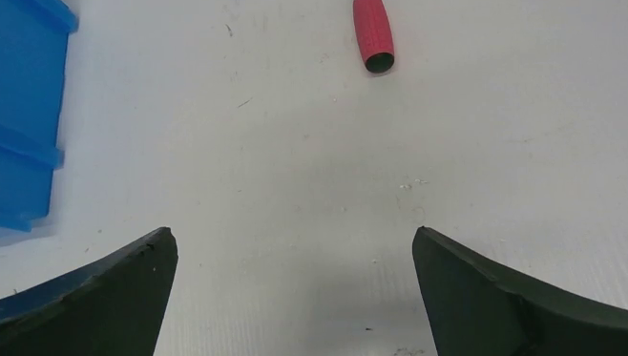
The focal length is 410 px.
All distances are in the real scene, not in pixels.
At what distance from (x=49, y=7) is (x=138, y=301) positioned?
34.8cm

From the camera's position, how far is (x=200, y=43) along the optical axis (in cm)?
33.0

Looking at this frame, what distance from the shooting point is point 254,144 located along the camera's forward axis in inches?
11.35

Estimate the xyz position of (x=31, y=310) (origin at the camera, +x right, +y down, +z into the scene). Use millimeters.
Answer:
(-52, 24, 72)

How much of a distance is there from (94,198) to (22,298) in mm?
258

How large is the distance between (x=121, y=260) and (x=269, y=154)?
0.597ft

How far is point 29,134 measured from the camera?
1.029 ft

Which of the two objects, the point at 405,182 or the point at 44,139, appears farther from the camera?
the point at 44,139

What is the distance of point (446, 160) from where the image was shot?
0.820 feet

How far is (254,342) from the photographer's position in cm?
24.7

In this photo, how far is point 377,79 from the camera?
278 mm

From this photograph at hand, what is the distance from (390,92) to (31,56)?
0.291m

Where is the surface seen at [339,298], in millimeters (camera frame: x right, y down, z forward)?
(15, 71, 242)

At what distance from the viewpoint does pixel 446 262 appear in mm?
120

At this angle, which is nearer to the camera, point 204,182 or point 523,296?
point 523,296

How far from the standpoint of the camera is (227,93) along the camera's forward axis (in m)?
0.308

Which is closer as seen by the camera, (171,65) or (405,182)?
(405,182)

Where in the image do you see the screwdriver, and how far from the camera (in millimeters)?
(371,28), 266 millimeters
